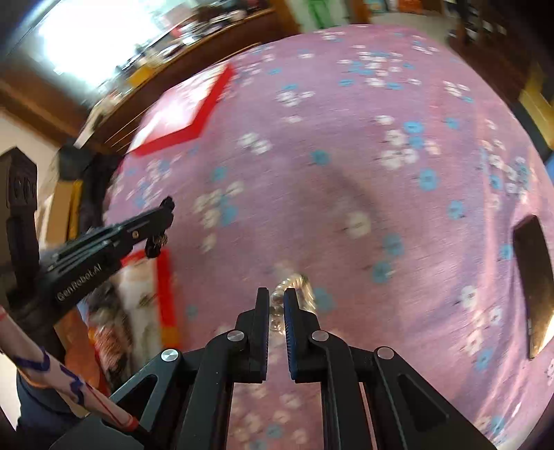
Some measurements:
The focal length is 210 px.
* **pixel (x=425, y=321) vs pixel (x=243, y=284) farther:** Pixel (x=243, y=284)
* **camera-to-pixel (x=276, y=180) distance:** 25 centimetres
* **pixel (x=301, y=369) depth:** 7 centimetres
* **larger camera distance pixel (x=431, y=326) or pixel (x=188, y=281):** Pixel (x=188, y=281)
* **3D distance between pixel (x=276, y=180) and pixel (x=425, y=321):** 23 centimetres
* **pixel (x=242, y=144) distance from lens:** 30 centimetres
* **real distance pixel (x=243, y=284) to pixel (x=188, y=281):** 9 centimetres
